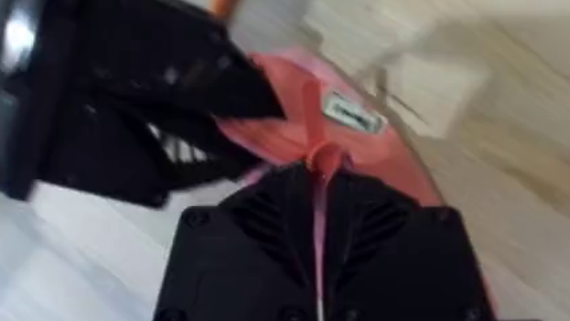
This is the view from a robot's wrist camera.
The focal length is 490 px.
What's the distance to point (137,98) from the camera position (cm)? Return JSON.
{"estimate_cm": 20.5}
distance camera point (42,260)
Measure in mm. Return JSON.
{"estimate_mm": 398}
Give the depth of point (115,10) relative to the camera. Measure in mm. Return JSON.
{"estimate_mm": 184}
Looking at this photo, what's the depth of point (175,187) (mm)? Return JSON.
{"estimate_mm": 225}
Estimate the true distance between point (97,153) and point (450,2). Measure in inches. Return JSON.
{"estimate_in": 8.0}
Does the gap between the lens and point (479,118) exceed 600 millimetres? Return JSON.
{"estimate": false}
